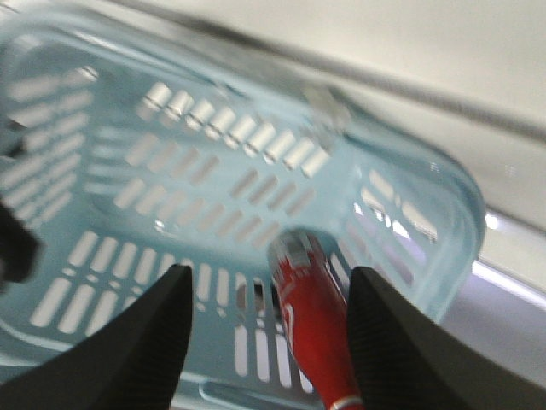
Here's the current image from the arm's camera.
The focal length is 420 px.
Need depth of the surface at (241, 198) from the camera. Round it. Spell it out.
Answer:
thirty-five centimetres
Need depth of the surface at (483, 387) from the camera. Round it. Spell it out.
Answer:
seven centimetres
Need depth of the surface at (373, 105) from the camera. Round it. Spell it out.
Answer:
twenty-two centimetres
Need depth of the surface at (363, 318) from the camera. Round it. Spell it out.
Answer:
eleven centimetres
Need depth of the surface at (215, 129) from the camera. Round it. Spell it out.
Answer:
thirty-three centimetres
